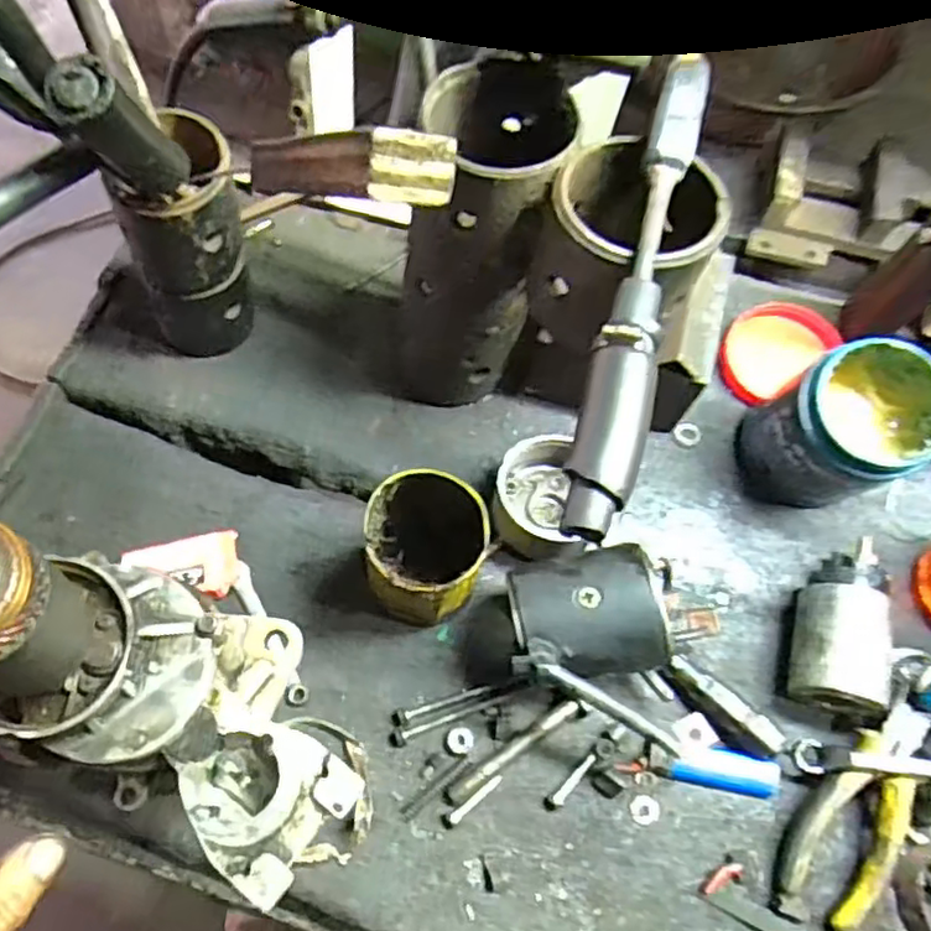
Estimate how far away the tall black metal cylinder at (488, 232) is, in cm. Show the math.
Endpoints: (505, 56), (471, 402)
Real span ≈ 23.4 cm
Span in the image = √((505 - 471)² + (402 - 56)²) = 348 px
Focal length ≈ 780 px
Depth = focal length · real span / span in the image = 780 · 23.4 / 348 = 52.4 cm
